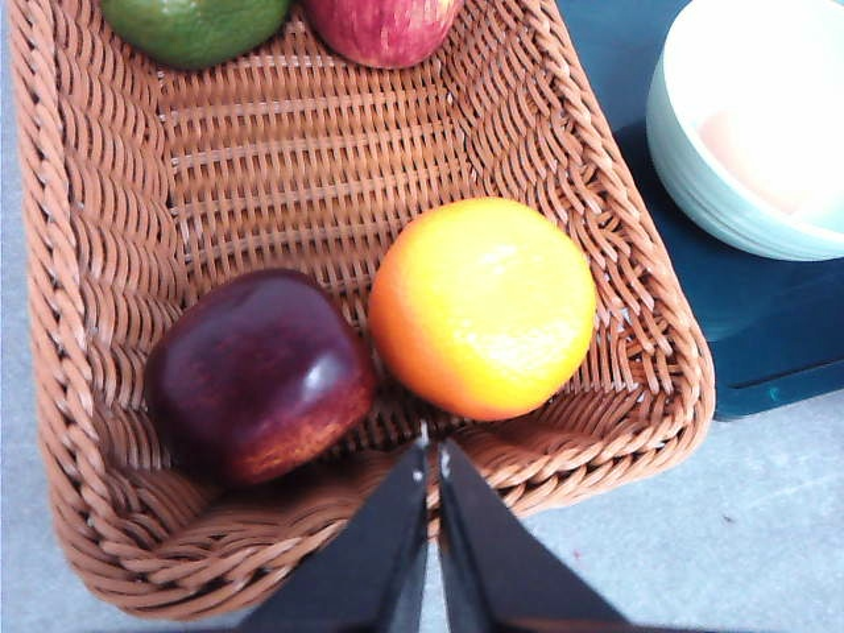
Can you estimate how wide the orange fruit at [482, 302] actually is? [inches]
Just about 2.8 inches.
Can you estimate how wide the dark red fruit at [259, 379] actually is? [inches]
Just about 2.4 inches.
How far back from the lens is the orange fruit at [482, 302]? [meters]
Its depth is about 0.184 meters.
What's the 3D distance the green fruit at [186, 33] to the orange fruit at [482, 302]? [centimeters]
They're about 15.7 centimeters apart.
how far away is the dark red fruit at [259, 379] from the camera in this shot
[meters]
0.163 meters from the camera.
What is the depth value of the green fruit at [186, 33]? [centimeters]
22.9 centimeters from the camera.
